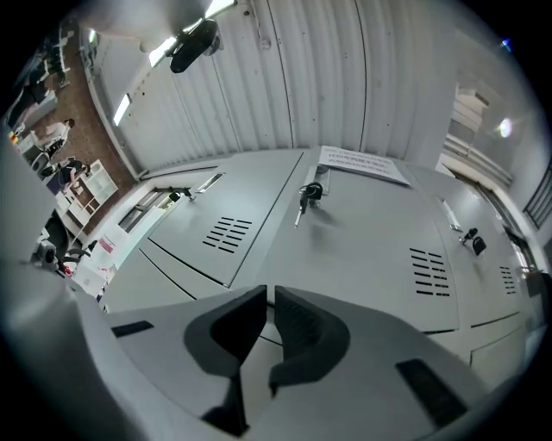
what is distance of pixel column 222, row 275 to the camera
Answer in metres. Approximately 0.15 m.
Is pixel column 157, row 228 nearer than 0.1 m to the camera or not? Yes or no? No.
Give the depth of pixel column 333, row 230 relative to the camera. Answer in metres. Approximately 0.16 m.
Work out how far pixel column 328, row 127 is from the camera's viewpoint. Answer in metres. Approximately 1.04 m.
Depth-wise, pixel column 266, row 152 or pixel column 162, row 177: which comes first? Pixel column 266, row 152.
